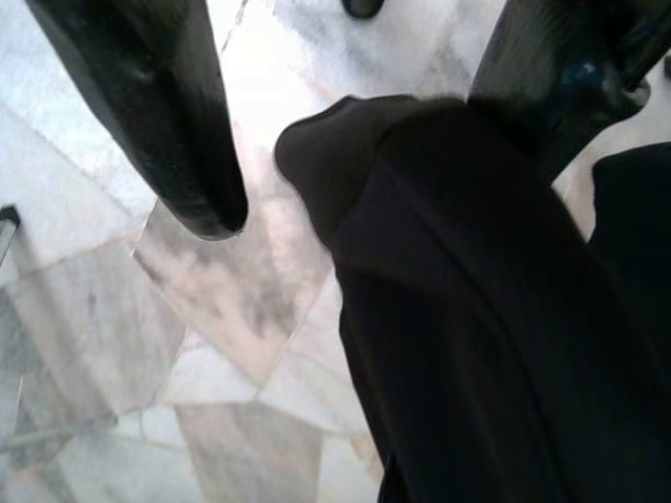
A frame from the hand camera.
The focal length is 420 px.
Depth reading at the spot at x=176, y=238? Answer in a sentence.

Relative to the camera, the spot at x=176, y=238 sits at a depth of 696mm.

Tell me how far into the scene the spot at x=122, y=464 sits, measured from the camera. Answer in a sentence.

The range from the camera to the spot at x=122, y=464 is 851mm.

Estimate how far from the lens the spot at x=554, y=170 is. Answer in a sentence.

The estimated depth of the spot at x=554, y=170 from the camera is 76mm.

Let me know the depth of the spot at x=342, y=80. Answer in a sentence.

The depth of the spot at x=342, y=80 is 615mm.

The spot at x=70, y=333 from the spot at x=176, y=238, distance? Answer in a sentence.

The distance separating the spot at x=70, y=333 and the spot at x=176, y=238 is roughly 282mm.

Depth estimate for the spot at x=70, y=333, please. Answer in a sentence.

The distance between the camera and the spot at x=70, y=333 comes out to 753mm.

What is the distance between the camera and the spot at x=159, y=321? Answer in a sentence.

Measured from the camera, the spot at x=159, y=321 is 744mm away.

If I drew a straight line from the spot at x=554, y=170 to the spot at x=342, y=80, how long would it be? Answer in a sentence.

The segment joining the spot at x=554, y=170 and the spot at x=342, y=80 has a length of 593mm.

